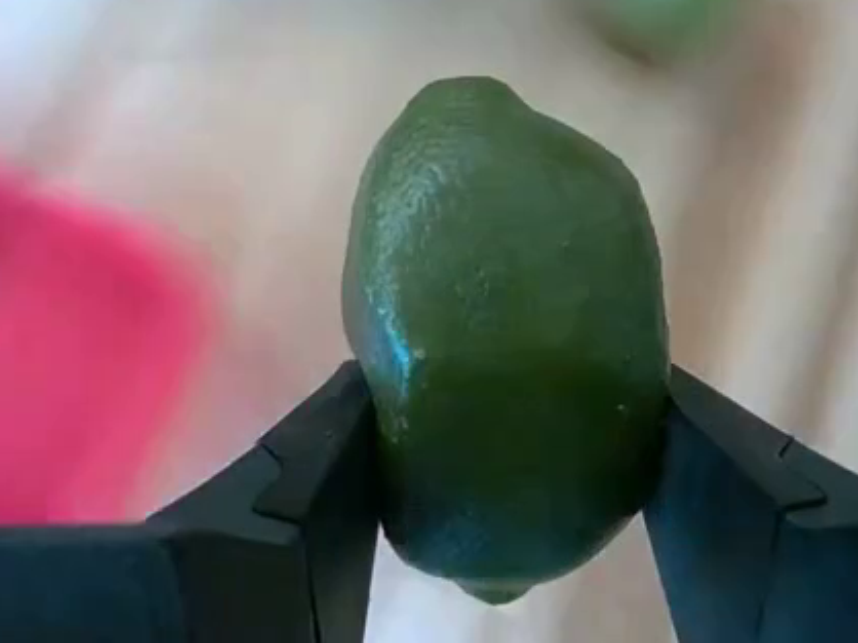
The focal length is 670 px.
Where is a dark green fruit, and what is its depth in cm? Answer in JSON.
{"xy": [503, 305], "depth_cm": 8.1}
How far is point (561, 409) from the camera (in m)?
0.082
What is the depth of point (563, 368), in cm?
8.2
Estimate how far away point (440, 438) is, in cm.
8.3
